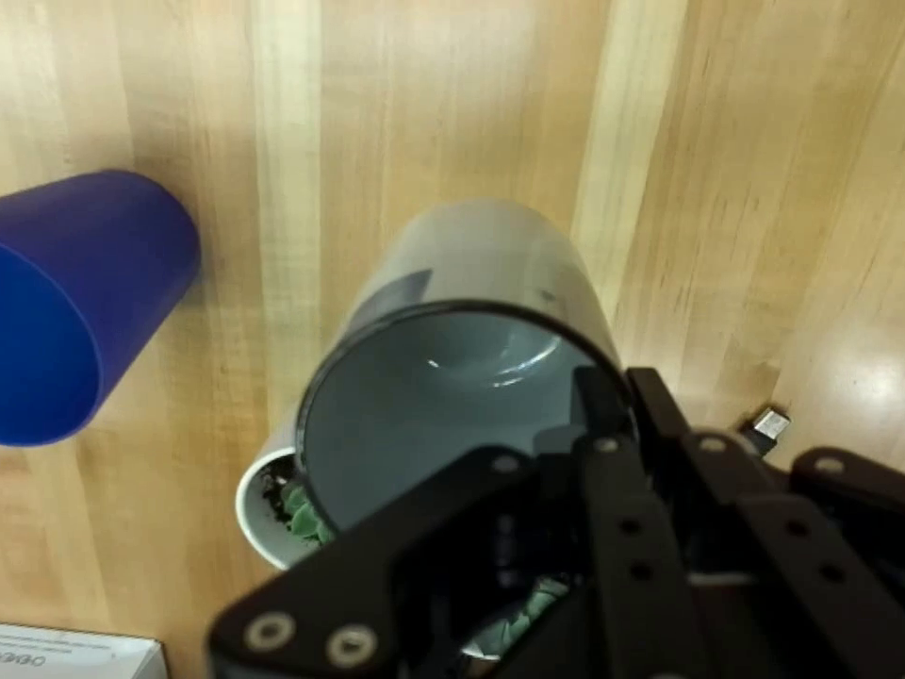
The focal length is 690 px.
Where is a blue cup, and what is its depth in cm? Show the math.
Position in the image: (126, 250)
Opposite edges: (12, 194), (78, 431)
Size in the image = √((78 − 12)² + (431 − 194)²) = 246 px
True size ≈ 8.6 cm
Depth = focal length × true size ÷ size in the image = 690 × 8.6 ÷ 246 = 24.1 cm
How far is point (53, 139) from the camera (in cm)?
29.7
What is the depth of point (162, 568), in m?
0.42
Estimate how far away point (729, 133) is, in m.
0.27
